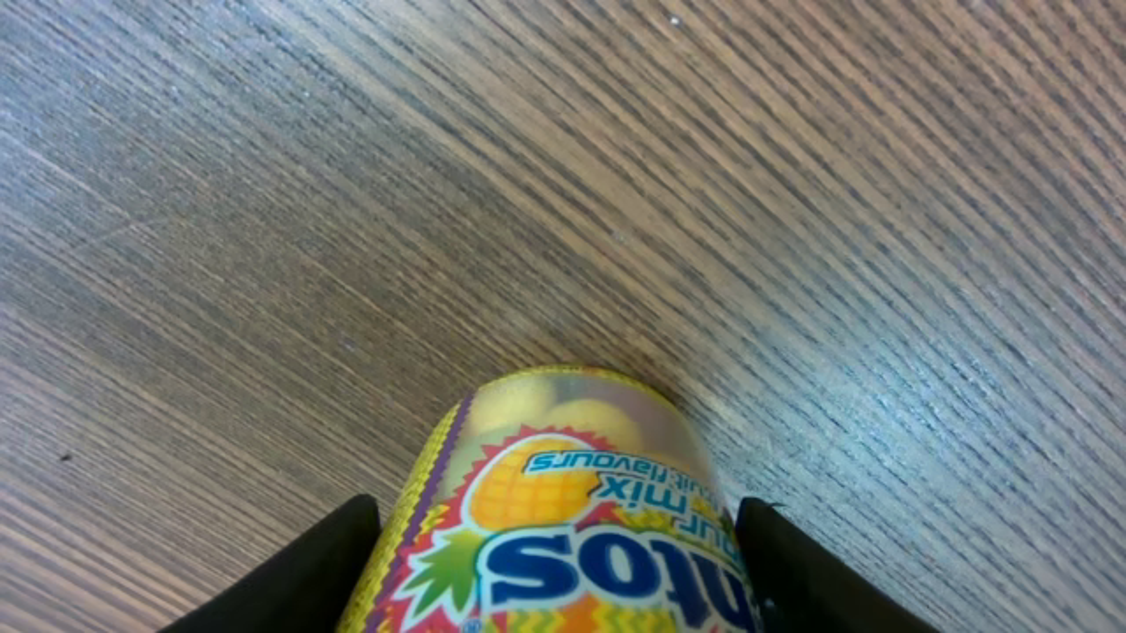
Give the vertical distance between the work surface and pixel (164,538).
0.000m

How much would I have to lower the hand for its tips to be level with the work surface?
0.023m

